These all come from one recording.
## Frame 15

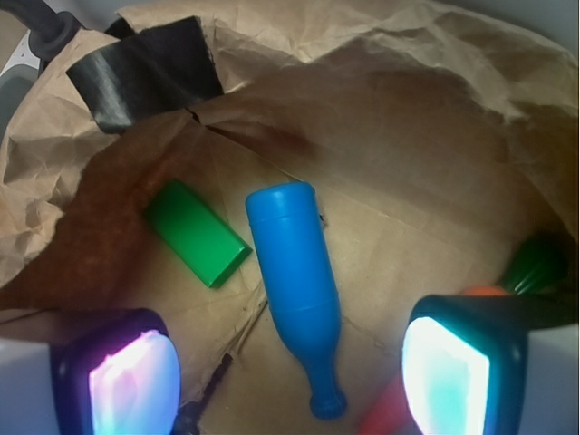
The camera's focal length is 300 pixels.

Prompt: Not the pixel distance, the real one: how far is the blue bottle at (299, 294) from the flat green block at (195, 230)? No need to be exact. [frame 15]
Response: ~7 centimetres

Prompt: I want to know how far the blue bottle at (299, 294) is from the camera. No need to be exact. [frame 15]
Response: ~13 centimetres

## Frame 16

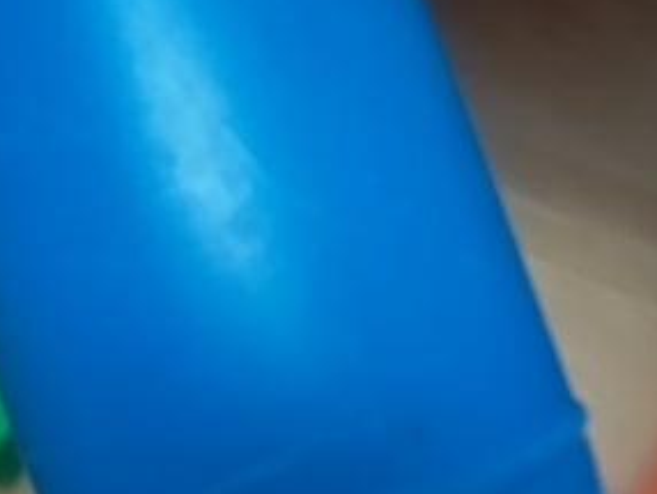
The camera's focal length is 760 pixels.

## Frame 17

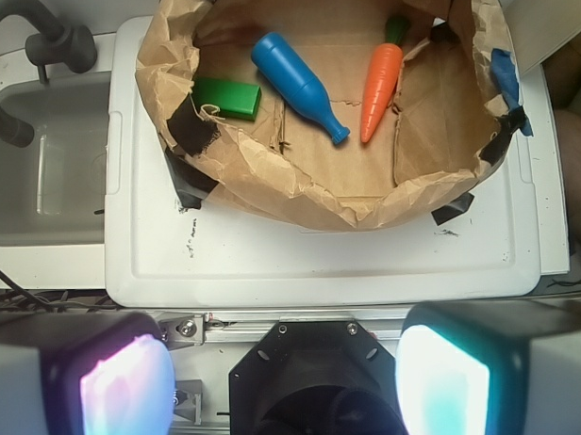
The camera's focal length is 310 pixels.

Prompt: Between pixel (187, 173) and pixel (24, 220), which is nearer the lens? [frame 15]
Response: Pixel (24, 220)

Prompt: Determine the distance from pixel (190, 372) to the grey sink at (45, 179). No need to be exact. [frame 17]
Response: ~30 centimetres

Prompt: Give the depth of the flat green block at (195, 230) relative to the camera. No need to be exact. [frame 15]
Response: ~16 centimetres

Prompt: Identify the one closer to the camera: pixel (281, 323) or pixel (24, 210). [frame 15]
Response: Pixel (24, 210)

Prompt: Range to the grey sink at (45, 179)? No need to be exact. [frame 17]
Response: ~37 centimetres

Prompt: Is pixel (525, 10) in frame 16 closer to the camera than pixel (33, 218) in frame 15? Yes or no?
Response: No

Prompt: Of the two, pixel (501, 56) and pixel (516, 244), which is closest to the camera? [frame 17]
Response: Pixel (501, 56)

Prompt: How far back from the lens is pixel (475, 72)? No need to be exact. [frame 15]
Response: ~8 centimetres

